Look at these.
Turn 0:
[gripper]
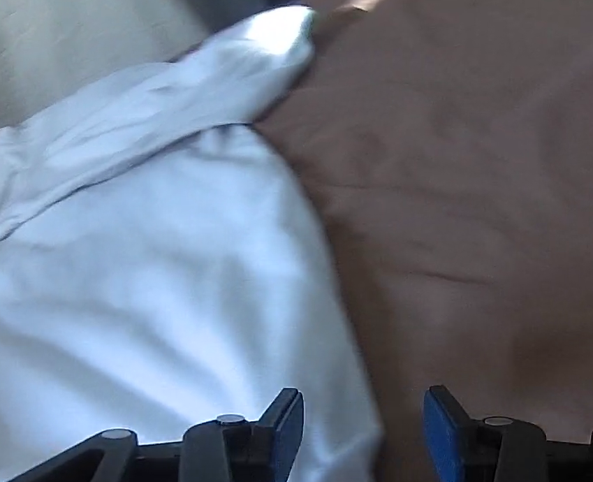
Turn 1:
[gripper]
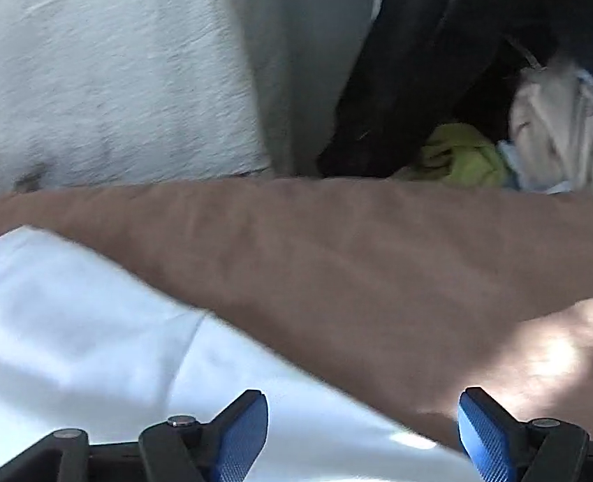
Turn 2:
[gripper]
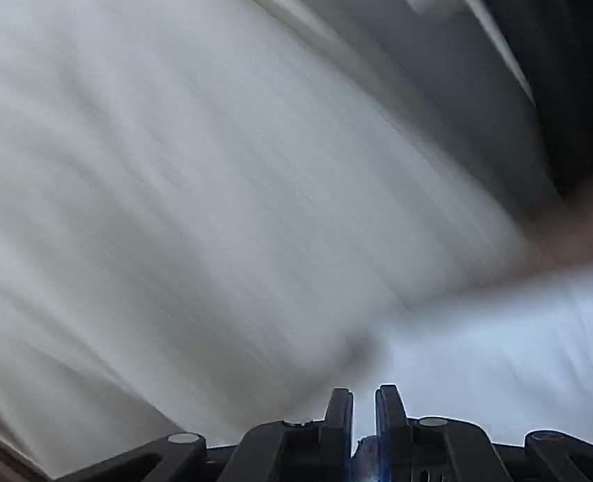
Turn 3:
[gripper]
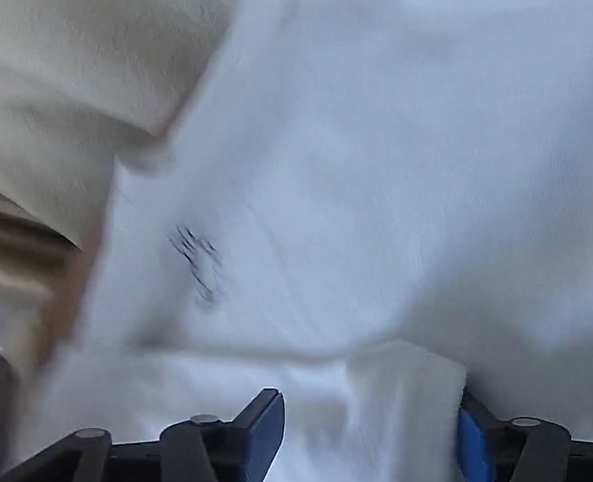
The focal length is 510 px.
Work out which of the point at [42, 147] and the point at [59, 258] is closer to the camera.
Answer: the point at [42, 147]
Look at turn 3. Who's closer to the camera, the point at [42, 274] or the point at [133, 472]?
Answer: the point at [133, 472]
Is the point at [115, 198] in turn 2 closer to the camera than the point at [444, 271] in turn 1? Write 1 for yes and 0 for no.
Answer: 0
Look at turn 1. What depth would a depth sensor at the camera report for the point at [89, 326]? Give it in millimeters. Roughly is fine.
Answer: 252 millimeters
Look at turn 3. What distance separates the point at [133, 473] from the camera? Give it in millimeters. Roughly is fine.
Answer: 84 millimeters
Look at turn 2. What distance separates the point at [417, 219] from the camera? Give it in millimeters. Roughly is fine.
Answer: 523 millimeters
